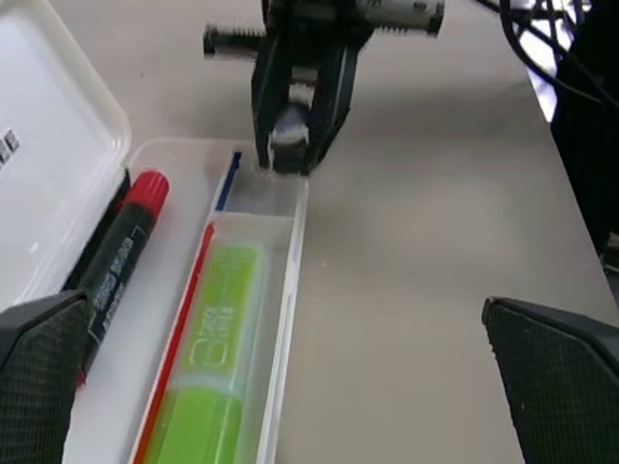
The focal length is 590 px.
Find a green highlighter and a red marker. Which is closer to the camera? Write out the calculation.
Green highlighter: at (207, 376), depth ≈ 19.6 cm
Red marker: at (115, 263), depth ≈ 22.8 cm
Compare the depths: 19.6 < 22.8
Answer: green highlighter
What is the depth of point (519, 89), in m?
0.373
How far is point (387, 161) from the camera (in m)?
0.310
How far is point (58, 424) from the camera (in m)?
0.088
